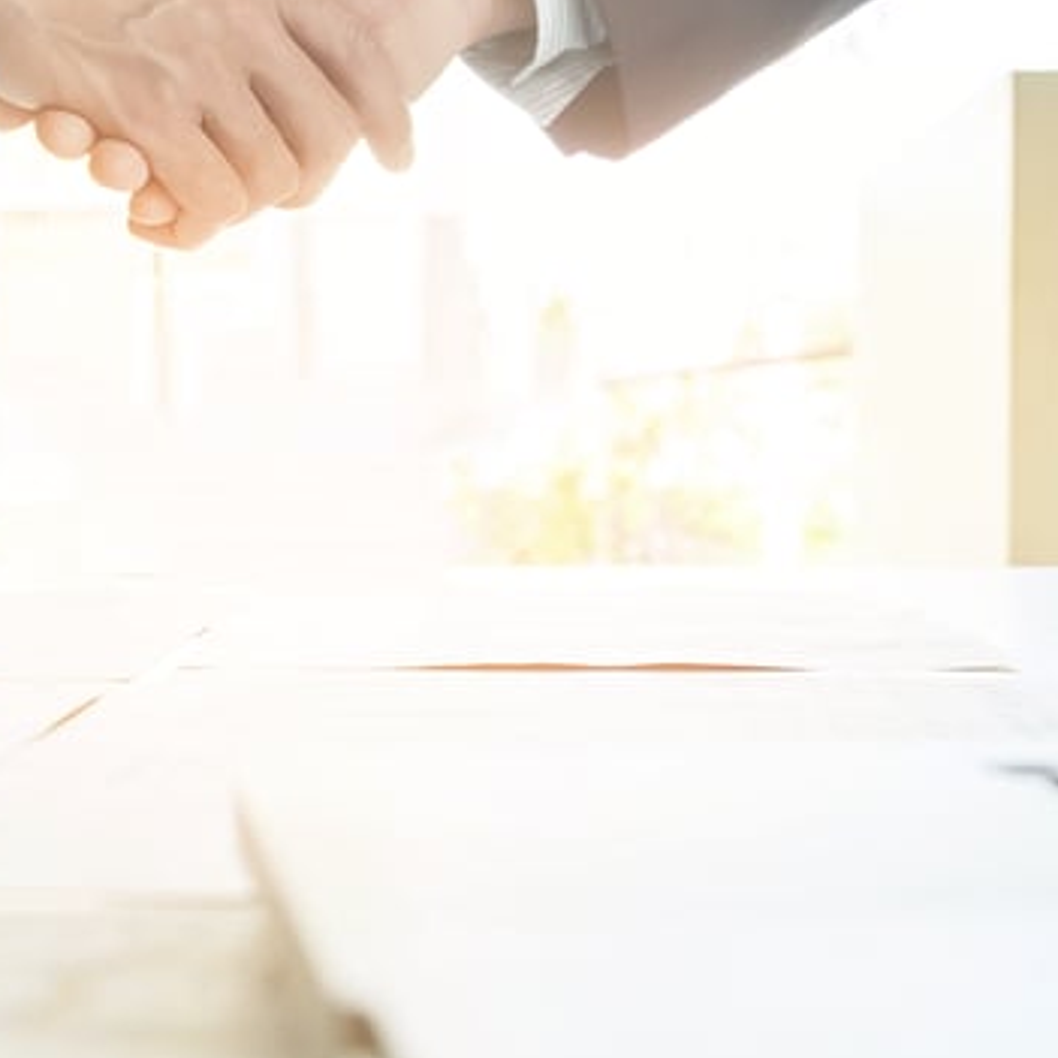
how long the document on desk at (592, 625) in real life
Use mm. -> 278 mm end to end.
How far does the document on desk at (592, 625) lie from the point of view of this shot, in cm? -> Its depth is about 67.8 cm.
